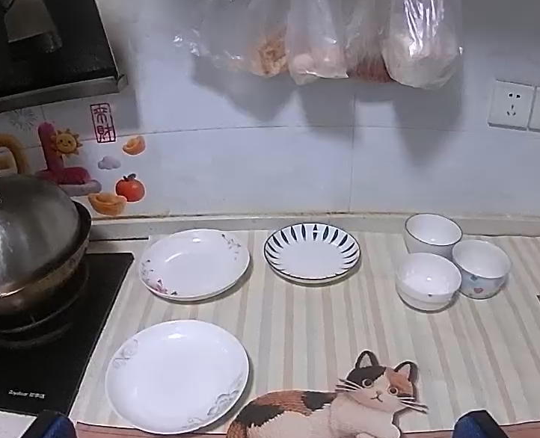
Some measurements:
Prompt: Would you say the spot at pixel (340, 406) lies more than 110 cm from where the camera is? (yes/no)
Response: no

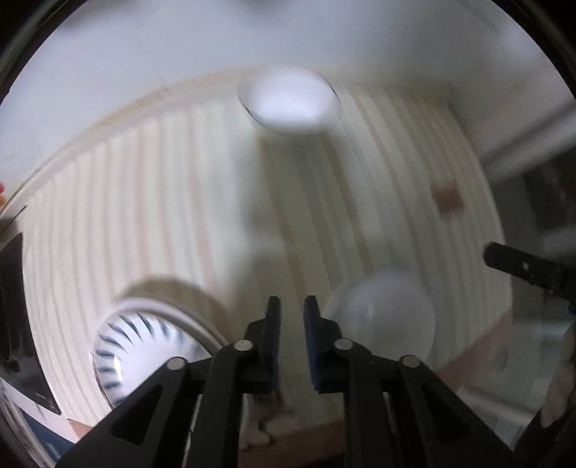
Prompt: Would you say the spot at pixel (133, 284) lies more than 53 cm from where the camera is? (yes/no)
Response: no

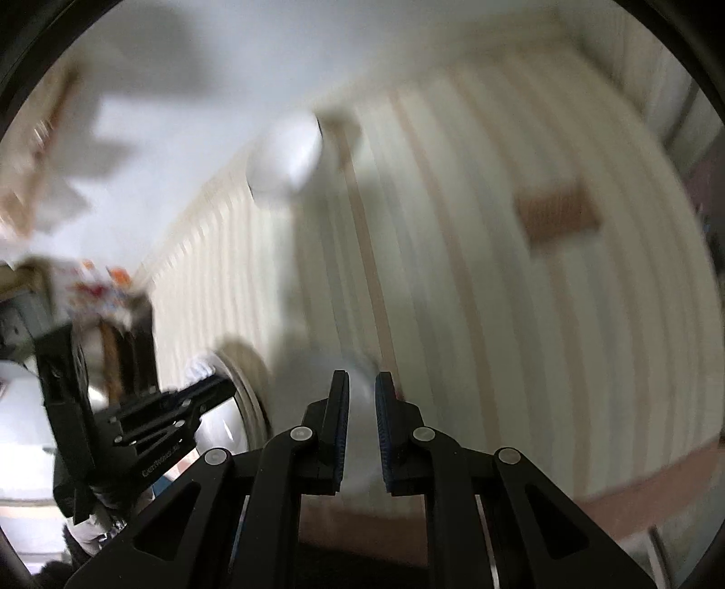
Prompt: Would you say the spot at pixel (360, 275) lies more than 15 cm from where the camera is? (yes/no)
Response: yes

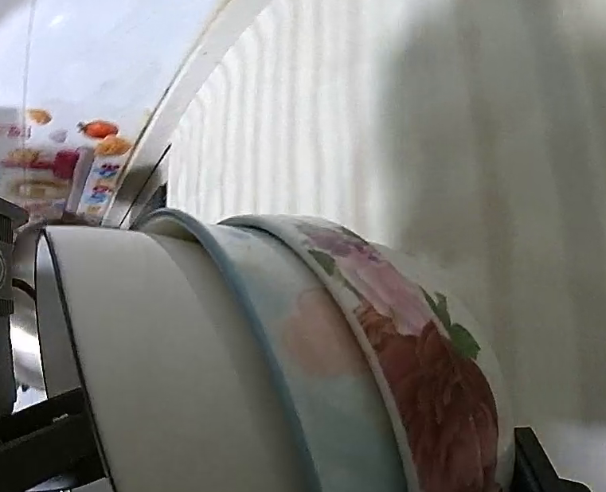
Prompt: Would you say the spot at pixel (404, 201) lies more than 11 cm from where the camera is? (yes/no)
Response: yes

